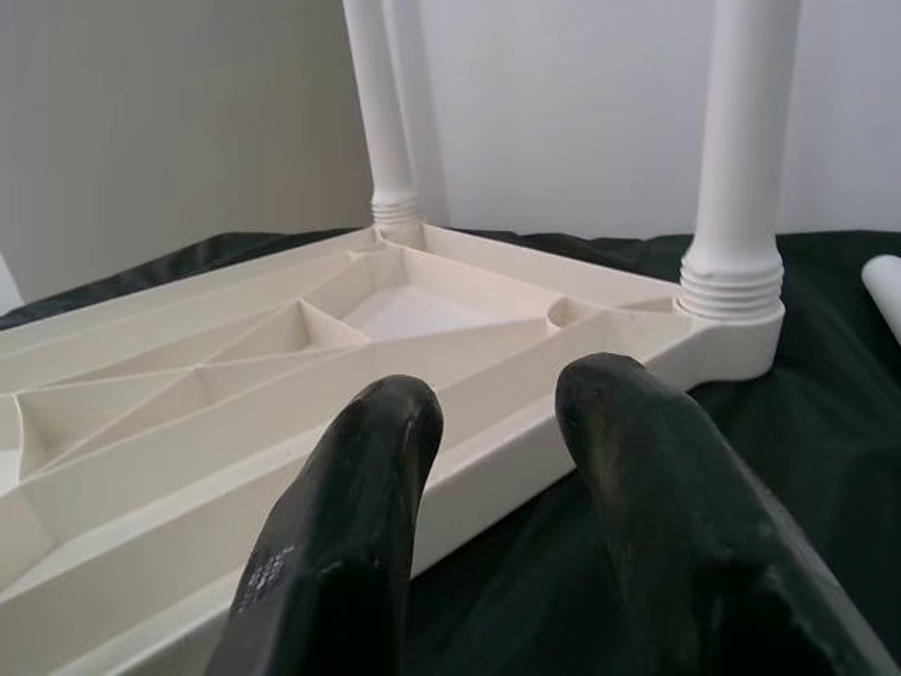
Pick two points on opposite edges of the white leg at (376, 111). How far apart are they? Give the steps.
Physical span: about 2.8 cm
Opposite edges: (362, 114), (398, 109)
Span in pixels = sqrt((398 - 362)^2 + (114 - 109)^2) = 36 px
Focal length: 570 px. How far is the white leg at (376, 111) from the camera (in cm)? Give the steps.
Depth = focal length * physical span / span in pixels = 570 * 2.8 / 36 = 44.3 cm
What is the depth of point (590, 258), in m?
0.431
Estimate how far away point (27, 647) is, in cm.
14.2
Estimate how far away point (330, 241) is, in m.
0.422
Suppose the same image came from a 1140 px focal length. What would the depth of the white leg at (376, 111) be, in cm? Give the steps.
Depth = focal length * physical span / span in pixels = 1140 * 2.8 / 36 = 88.7 cm
